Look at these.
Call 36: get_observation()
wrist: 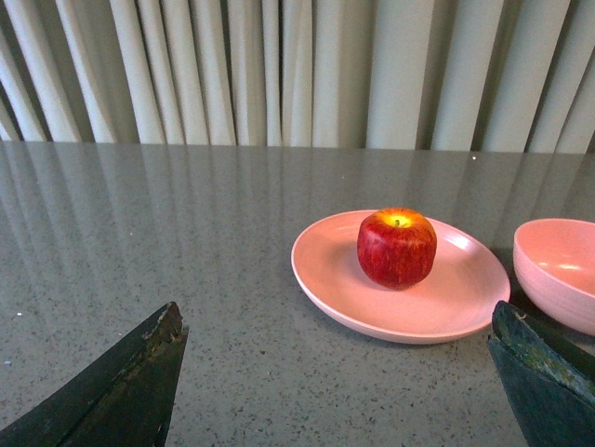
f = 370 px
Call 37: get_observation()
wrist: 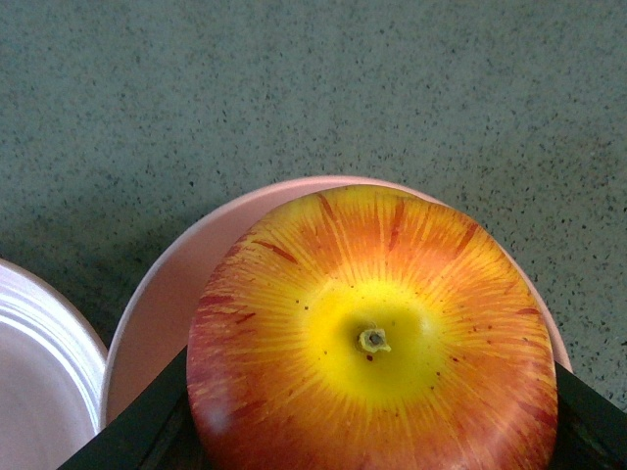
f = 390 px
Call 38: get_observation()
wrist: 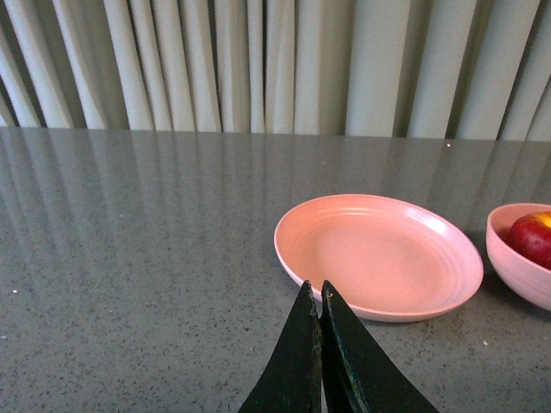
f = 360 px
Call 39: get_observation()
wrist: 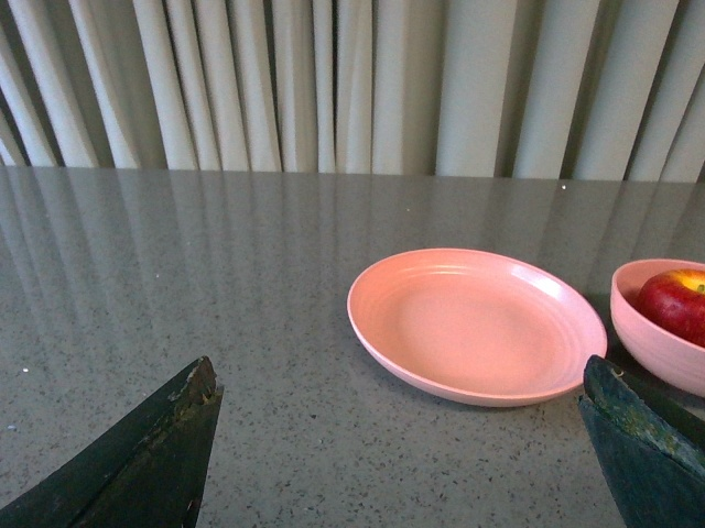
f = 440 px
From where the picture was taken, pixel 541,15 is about 632 millimeters away.
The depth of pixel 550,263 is 475 millimeters.
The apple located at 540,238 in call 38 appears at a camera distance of 305 millimeters.
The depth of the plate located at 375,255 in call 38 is 368 millimeters.
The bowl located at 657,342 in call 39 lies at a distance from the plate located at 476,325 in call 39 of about 127 millimeters.
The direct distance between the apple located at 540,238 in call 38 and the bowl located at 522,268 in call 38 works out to 46 millimeters.
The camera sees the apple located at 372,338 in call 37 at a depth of 68 millimeters.
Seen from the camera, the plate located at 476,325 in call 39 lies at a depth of 368 millimeters.
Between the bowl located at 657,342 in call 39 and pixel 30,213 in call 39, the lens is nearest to the bowl located at 657,342 in call 39.
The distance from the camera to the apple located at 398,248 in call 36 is 310 millimeters.
